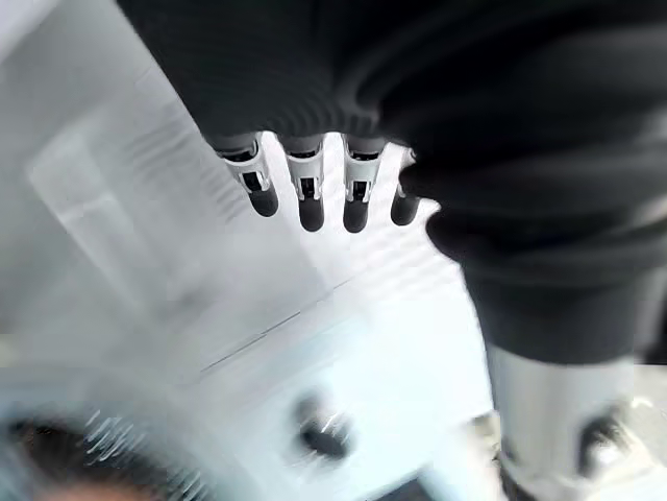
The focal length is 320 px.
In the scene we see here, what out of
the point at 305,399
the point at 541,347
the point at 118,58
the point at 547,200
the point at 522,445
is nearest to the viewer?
the point at 547,200

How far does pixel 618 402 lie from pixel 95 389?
0.368m

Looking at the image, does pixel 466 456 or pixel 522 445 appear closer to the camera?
pixel 522 445

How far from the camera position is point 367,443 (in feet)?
1.046

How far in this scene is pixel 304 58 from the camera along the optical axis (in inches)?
2.71

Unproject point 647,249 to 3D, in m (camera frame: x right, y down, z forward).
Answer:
(0.062, -0.004, 0.066)

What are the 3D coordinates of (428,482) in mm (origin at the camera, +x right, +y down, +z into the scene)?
(94, 229, 349)

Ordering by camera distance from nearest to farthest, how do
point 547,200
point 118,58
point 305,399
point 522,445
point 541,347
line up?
point 547,200
point 541,347
point 522,445
point 118,58
point 305,399

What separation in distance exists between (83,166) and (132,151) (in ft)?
0.114

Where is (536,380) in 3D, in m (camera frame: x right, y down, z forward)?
(0.059, 0.034, 0.099)

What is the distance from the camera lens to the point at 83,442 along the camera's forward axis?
0.365 metres

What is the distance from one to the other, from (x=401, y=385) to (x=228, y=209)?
0.718 feet

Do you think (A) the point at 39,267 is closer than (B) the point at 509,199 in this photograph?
No

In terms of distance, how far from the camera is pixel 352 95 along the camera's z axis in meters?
0.079

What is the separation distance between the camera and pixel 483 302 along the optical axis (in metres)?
0.090

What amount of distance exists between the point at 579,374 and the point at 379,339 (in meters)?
0.224

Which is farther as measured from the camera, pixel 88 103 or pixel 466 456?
pixel 466 456

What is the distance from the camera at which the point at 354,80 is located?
74mm

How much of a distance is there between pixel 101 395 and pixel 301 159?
0.958ft

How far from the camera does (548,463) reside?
0.410 feet

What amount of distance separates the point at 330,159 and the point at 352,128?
0.189 m

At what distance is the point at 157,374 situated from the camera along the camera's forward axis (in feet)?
0.920

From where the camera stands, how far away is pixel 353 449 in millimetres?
320
